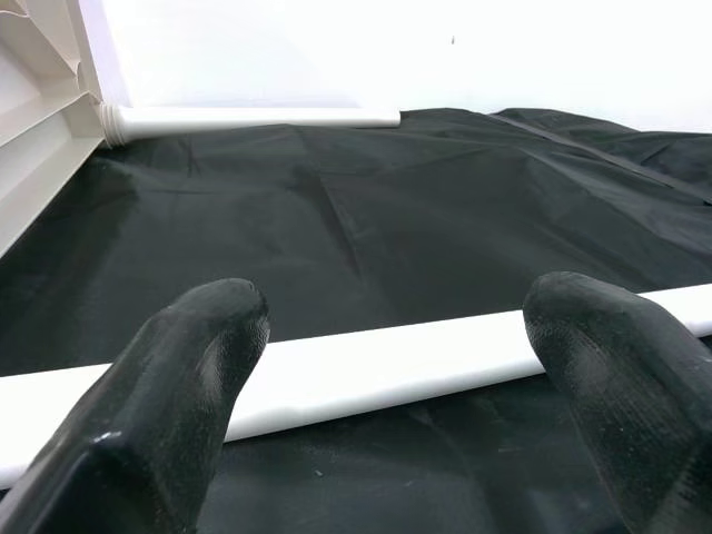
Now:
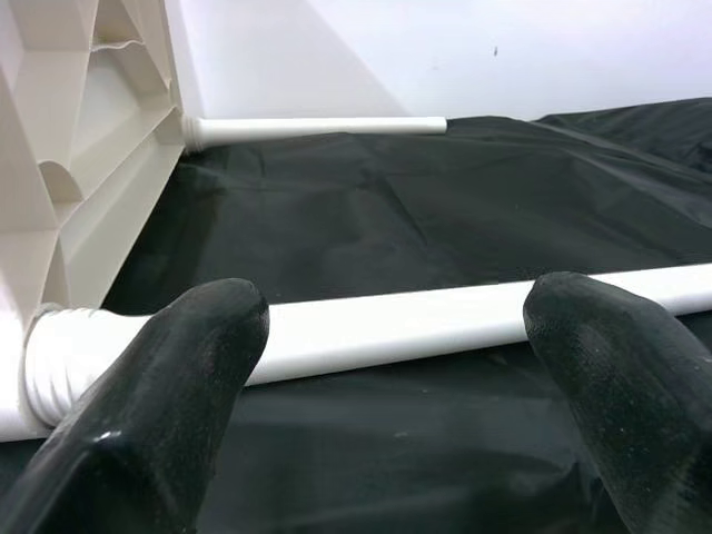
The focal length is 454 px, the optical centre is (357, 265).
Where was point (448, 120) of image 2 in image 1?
[402, 112]
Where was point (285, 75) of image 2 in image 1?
[222, 60]
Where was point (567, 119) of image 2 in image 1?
[527, 113]
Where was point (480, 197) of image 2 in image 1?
[424, 202]
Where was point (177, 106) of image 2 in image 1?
[92, 92]
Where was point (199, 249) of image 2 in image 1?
[85, 269]
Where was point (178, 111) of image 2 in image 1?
[94, 99]
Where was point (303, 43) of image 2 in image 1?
[241, 25]
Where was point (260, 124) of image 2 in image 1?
[193, 114]
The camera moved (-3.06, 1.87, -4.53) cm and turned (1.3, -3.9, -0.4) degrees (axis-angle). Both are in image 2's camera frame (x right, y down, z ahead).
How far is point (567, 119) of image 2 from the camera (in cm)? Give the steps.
Match in image 1: (527, 113)
Lens distortion: small
With the camera's turn undone = (527, 113) rotated by (-1.3, 3.9, 0.4) degrees = (563, 122)
Parallax in x = 563 − 567 = -4 px, too small to triangulate
Estimated depth ≈ 70.1 cm
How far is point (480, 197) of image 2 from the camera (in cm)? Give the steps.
Match in image 1: (424, 202)
Lens distortion: small
With the camera's turn undone = (424, 202) rotated by (-1.3, 3.9, 0.4) degrees = (456, 212)
Parallax in x = 456 − 480 = -24 px
Pixels from centre = 456 − 357 = 99 px
Depth = (focal length × move right − pixels from centre × move ahead) / parallax = (454 × (-3.06) − 99 × (-4.53)) / (-24) = (-1389.24 − (-448.47)) / (-24) = -940.77 / (-24) = 39.2 cm
